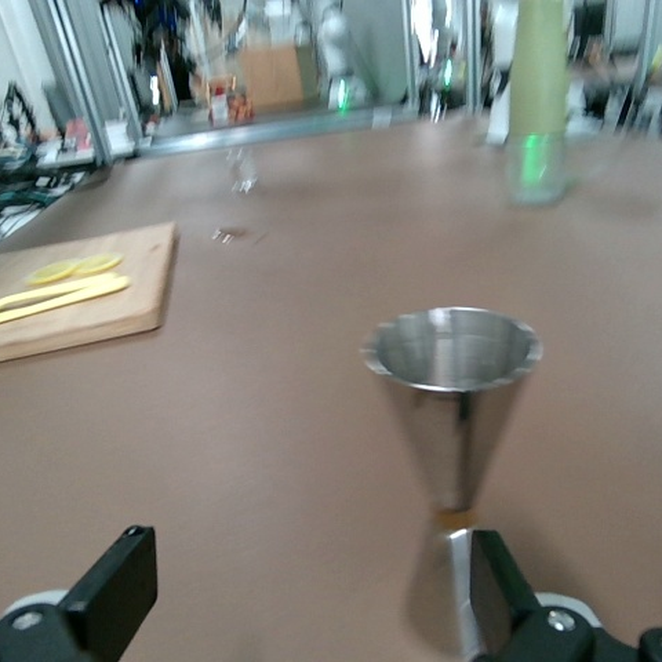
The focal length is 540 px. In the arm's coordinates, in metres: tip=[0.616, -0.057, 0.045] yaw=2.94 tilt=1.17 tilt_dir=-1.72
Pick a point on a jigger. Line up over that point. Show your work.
Jigger: pixel (453, 366)
Going straight down, the gripper lands at: (341, 646)
Offset right in the picture ≈ 0.050 m
Offset up in the picture ≈ 0.038 m
Picture right, in the arm's axes = (cos(yaw), sin(yaw)) = (cos(2.94), sin(2.94)) = (-0.980, 0.200)
Picture up, in the arm's axes = (-sin(yaw), cos(yaw)) = (-0.200, -0.980)
Move = offset right × picture right + offset up × picture up = 0.050 × (-0.980, 0.200) + 0.038 × (-0.200, -0.980) = (-0.057, -0.027) m
Target = tip + move = (0.616, -0.057) + (-0.057, -0.027) = (0.559, -0.084) m
Length of the move = √((-0.057)² + (-0.027)²) = 0.063 m
Lined up before moving (within 0.02 m)? 0.063 ≥ 0.02, so no
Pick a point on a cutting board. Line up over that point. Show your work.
Cutting board: pixel (131, 311)
Going straight down, the gripper lands at: (341, 646)
Offset right in the picture ≈ -0.185 m
Offset up in the picture ≈ 0.307 m
Picture right, in the arm's axes = (cos(yaw), sin(yaw)) = (cos(2.94), sin(2.94)) = (-0.980, 0.200)
Picture up, in the arm's axes = (-sin(yaw), cos(yaw)) = (-0.200, -0.980)
Move = offset right × picture right + offset up × picture up = -0.185 × (-0.980, 0.200) + 0.307 × (-0.200, -0.980) = (0.120, -0.338) m
Target = tip + move = (0.616, -0.057) + (0.120, -0.338) = (0.736, -0.395) m
Length of the move = √(0.120² + (-0.338)²) = 0.359 m
Lined up before moving (within 0.02 m)? 0.359 ≥ 0.02, so no
